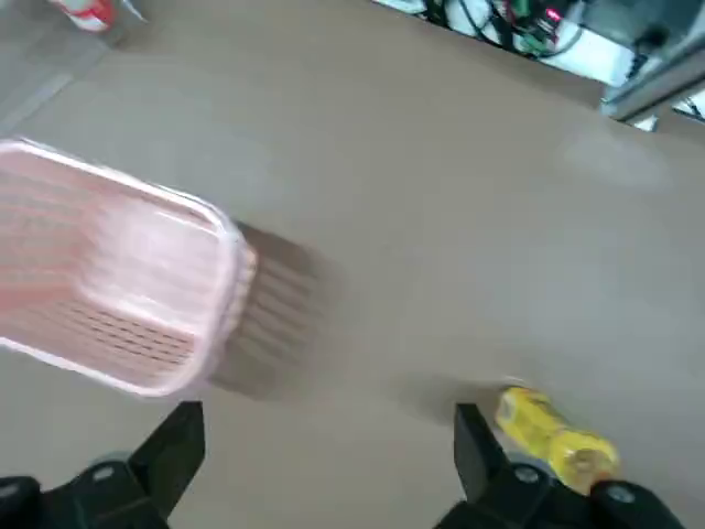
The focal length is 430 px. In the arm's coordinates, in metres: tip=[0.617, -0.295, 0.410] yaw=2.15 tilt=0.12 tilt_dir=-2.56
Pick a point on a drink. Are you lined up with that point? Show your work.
Drink: pixel (551, 435)
Spot straight below the gripper: (353, 307)
Offset right in the picture: about 0.192 m
Offset up in the picture: about -0.109 m
Picture right, in the arm's axes = (cos(yaw), sin(yaw)) = (cos(2.15), sin(2.15)) = (-0.547, 0.837)
Picture up, in the arm's axes = (-sin(yaw), cos(yaw)) = (-0.837, -0.547)
Move = offset right * picture right + offset up * picture up = 0.192 * (-0.547, 0.837) + (-0.109) * (-0.837, -0.547) = (-0.014, 0.220) m
New position = tip + move = (0.617, -0.295) + (-0.014, 0.220) = (0.603, -0.075) m
Distance to move = sqrt((-0.014)^2 + 0.220^2) = 0.220 m
Lined up (within 0.02 m)? 0.220 >= 0.02, so no
